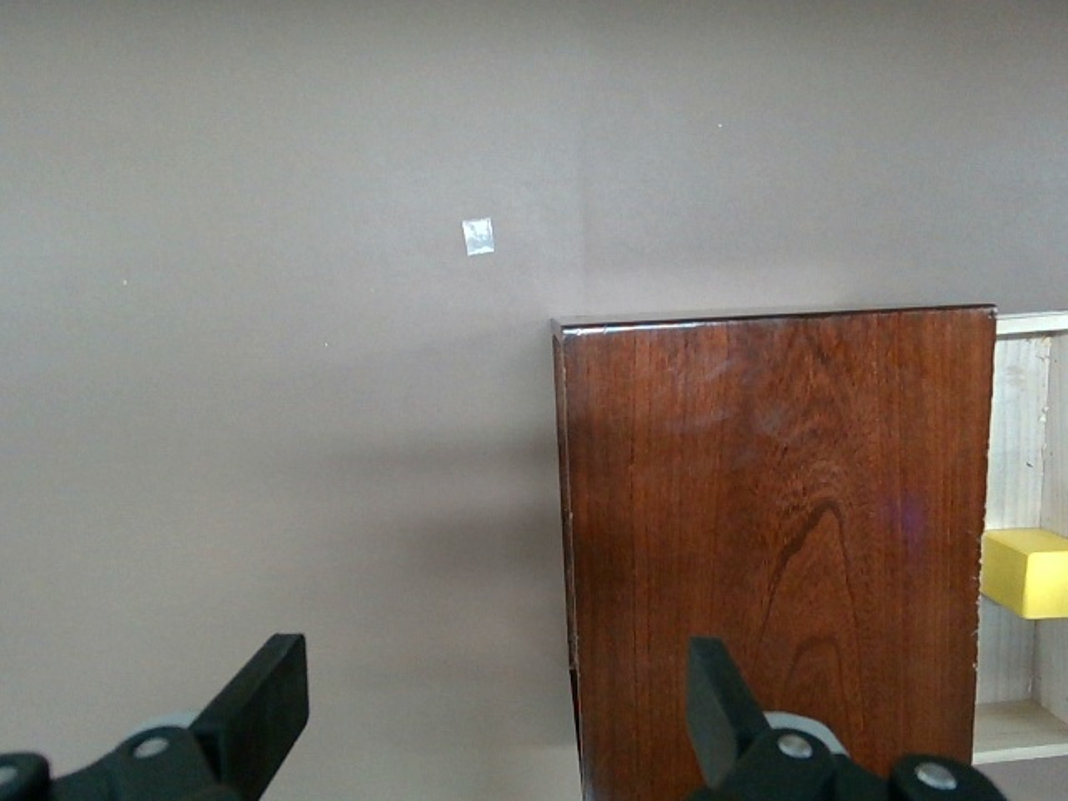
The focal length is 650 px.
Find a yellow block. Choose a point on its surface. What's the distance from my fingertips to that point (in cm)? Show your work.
Where the fingertips would meet: pixel (498, 652), depth ≈ 16.4 cm
Yellow block: pixel (1025, 559), depth ≈ 45.9 cm
Ahead = object depth - fingertip depth = 45.9 - 16.4 = 29.5 cm
Right of the fingertips ≈ 35.8 cm
Down from the fingertips ≈ 4.7 cm
Total distance = √(ahead² + right² + down²) = √(29.5² + 35.8² + 4.7²) = 46.6 cm
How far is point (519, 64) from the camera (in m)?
0.543
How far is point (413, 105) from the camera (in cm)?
54.6
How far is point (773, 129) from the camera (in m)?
0.558
